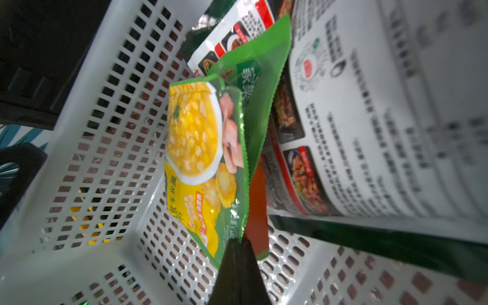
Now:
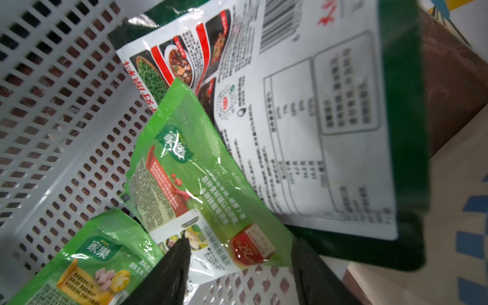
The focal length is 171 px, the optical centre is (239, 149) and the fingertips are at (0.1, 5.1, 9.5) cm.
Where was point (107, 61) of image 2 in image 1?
[178, 77]
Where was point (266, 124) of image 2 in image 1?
[391, 69]
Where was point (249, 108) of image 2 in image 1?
[352, 57]
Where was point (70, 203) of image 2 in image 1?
[166, 207]
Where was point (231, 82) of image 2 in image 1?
[313, 36]
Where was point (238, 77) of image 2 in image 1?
[325, 23]
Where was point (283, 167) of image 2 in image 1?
[439, 137]
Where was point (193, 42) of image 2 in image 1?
[254, 22]
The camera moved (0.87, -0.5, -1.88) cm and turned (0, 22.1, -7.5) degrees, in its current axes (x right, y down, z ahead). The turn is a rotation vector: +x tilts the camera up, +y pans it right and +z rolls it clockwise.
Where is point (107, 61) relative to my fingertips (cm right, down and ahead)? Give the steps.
Same point in image 1: (178, 77)
Lens distortion: small
Without the rotation = (178, 77) rotated by (0, -22.1, 7.5) degrees = (101, 45)
Shift in y = 45 - 61 = -16 px
Pixels from centre = 45 - 149 = -104 px
Depth = (focal length * move down - pixels from centre * move ahead) / shift = (171 * (-0.5) - (-104) * (-1.88)) / (-16) = (-85.5 - 195.52) / (-16) = -281.02 / (-16) = 17.6 cm
Right of the camera ≈ -13.7 cm
Down from the camera ≈ -8.5 cm
Offset = (right, down, depth) - fingertips = (-13.7, -8.5, 17.6) - (0.1, 5.1, 9.5) = (-13.8, -13.6, 8.1) cm
If I closed now, would that point be between the fingertips? no
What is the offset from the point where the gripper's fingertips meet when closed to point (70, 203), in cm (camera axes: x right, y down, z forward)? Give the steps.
Same point in image 1: (166, 207)
Lens distortion: small, but non-square pixels can throw off triangulation
Depth ≈ 18.5 cm
Right of the camera ≈ -18.4 cm
Down from the camera ≈ 5.5 cm
Offset = (right, down, depth) - fingertips = (-18.4, 5.5, 18.5) - (0.1, 5.1, 9.5) = (-18.5, 0.4, 9.0) cm
If I closed now, would that point be between the fingertips? no
